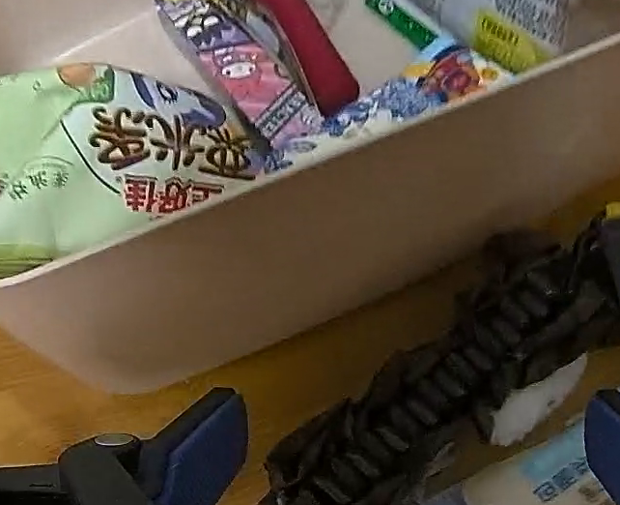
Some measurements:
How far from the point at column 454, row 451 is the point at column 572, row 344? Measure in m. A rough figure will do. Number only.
0.05
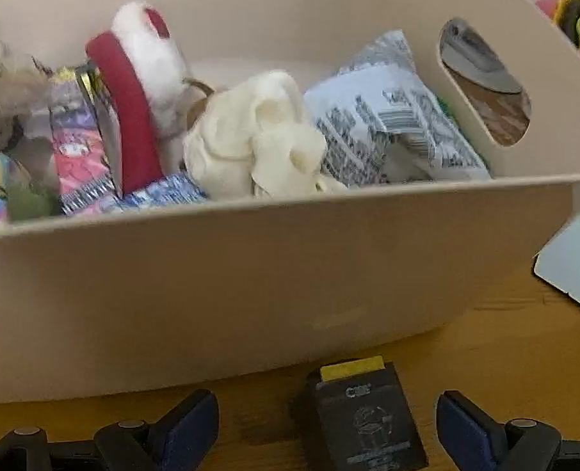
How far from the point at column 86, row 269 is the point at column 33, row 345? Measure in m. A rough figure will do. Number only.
0.04
